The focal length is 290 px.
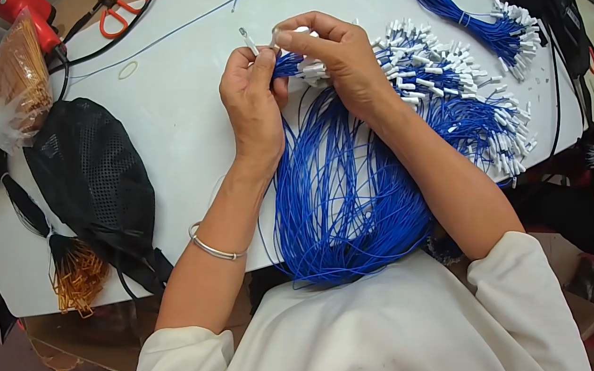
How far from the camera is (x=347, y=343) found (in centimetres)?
21.1

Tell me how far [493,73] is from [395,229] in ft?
0.831

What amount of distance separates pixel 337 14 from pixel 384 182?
8.47 inches

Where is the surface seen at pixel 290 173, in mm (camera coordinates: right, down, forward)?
(-7, -13, 318)

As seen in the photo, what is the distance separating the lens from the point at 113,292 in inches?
13.12

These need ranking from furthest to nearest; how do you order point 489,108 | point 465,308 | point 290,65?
point 489,108 > point 290,65 > point 465,308

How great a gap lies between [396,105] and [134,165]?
27.9cm

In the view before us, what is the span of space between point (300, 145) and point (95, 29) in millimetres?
379

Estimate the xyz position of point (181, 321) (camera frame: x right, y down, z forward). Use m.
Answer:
(-0.117, 0.143, 0.262)

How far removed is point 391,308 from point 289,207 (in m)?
0.153

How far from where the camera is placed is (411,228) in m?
0.317

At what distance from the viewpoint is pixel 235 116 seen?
26.1 cm

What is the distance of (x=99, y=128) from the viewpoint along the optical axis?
0.893 ft

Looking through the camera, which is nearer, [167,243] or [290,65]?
[290,65]

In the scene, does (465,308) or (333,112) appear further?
(333,112)

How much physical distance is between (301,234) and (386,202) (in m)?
0.101

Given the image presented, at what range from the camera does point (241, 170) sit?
267 millimetres

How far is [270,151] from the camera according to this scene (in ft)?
0.887

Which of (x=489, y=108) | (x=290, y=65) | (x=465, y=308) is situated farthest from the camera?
(x=489, y=108)

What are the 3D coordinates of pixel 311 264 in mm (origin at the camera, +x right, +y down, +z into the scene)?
(18, 89, 322)

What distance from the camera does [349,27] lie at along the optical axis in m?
0.249

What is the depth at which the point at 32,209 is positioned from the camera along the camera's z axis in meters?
0.310
